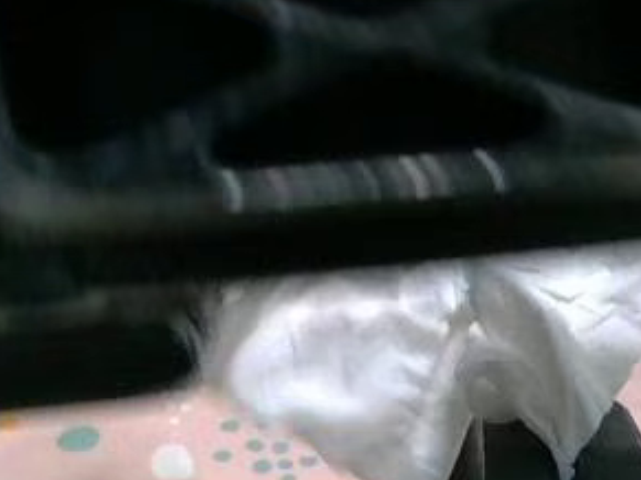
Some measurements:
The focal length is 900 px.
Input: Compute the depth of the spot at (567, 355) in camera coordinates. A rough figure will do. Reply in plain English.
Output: Measured from the camera, the spot at (567, 355) is 3 inches away.
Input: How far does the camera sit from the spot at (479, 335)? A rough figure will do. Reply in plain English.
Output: Seen from the camera, the spot at (479, 335) lies at a depth of 3 inches.
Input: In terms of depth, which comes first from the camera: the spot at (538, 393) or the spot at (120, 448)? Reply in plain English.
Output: Comparing the spot at (538, 393) with the spot at (120, 448), the nearer to the camera is the spot at (538, 393).
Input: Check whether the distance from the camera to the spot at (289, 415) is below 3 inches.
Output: No
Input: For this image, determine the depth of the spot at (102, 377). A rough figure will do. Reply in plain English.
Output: In camera coordinates, the spot at (102, 377) has a depth of 3 inches.
